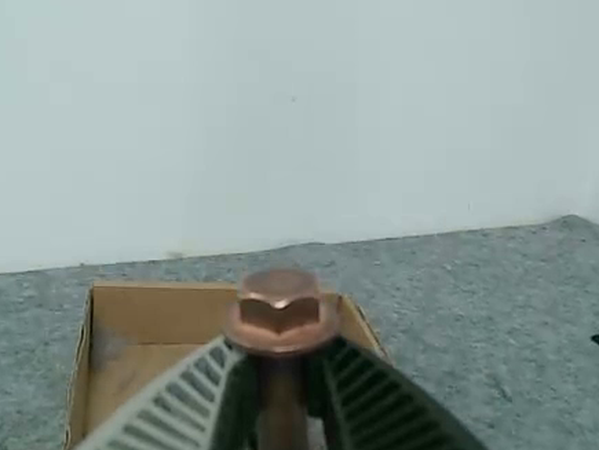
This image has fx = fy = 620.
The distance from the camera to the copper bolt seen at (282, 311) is 4 inches.
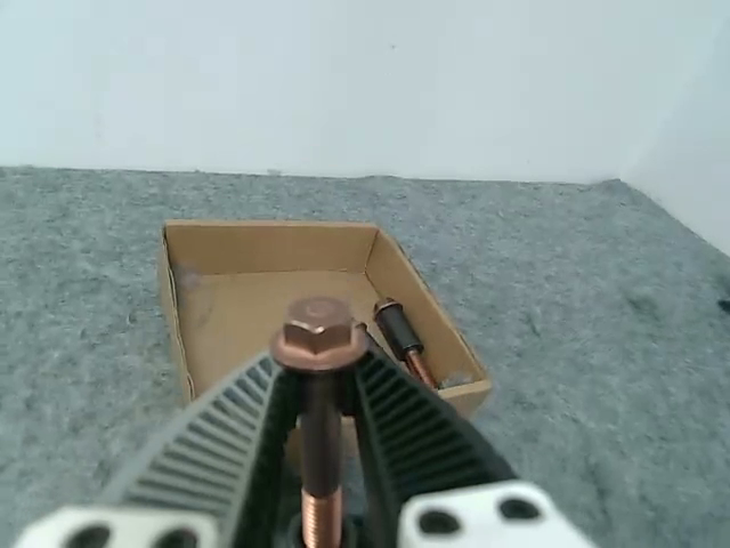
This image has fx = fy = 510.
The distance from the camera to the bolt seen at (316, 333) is 4 inches.
